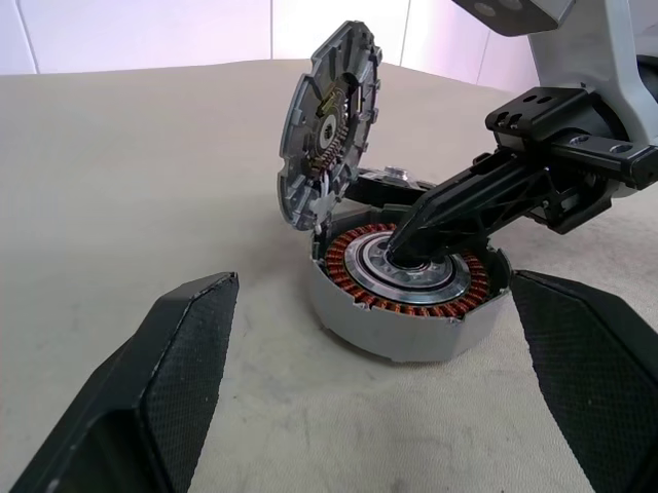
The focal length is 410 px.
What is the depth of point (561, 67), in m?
0.167
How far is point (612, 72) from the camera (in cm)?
14.9
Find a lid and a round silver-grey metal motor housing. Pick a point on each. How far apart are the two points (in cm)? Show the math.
Lid: at (332, 113), depth ≈ 15.0 cm
Round silver-grey metal motor housing: at (403, 338), depth ≈ 14.5 cm
Gap in the image plane ≈ 8.6 cm
Depth gap = 15.0 - 14.5 = 0.5 cm
Total distance = sqrt(gap in the image plane^2 + depth gap^2) = sqrt(8.6^2 + 0.5^2) = 8.6 cm
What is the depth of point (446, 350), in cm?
14.9
